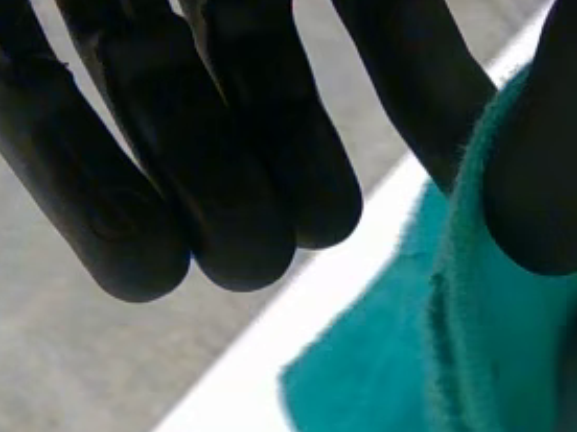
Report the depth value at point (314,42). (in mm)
592 mm
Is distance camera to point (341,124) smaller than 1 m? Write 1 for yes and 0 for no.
1
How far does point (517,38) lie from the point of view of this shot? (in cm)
62.2 cm
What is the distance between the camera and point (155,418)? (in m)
0.590 m
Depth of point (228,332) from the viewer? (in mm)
596 mm
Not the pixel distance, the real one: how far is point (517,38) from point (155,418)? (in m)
0.389 m
